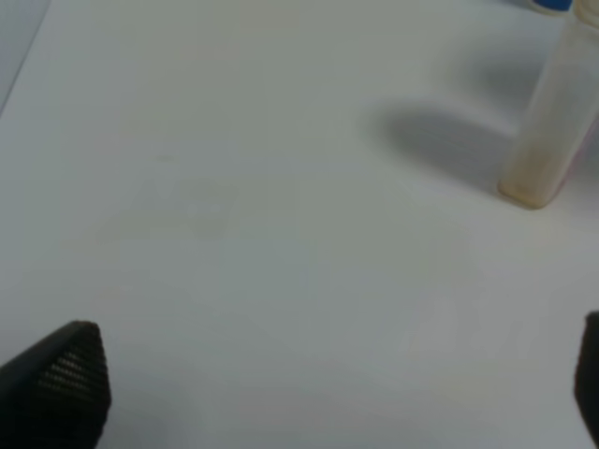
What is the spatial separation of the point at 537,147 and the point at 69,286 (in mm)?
305

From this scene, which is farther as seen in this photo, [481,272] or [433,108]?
[433,108]

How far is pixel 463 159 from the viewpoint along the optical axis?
0.417 metres

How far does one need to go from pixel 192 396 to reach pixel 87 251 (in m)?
0.126

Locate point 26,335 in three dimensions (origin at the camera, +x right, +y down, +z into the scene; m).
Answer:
(-0.157, 0.066, 0.332)

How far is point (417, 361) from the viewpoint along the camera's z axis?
31.7 centimetres

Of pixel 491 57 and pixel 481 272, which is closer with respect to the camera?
pixel 481 272

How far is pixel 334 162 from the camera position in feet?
1.368

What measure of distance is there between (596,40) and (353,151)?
0.569ft

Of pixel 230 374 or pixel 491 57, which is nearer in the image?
pixel 230 374

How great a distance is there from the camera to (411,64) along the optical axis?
49.0 centimetres

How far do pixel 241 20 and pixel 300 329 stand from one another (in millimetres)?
327

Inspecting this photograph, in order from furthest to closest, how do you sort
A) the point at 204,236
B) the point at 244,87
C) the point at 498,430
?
the point at 244,87 → the point at 204,236 → the point at 498,430

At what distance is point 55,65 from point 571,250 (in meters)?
0.430

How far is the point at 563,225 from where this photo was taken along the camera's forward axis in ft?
1.234

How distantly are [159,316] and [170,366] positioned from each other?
0.033 meters

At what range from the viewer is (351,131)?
0.437 metres

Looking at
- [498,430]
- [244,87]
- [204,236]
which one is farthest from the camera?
[244,87]

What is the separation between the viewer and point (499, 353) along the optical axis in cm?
31.9

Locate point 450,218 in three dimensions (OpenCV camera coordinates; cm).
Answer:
(10.2, -0.2, 38.2)

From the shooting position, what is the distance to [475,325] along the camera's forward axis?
33.0cm

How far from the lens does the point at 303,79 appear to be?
479 mm

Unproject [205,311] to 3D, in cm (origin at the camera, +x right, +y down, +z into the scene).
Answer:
(-5.5, 5.4, 34.0)
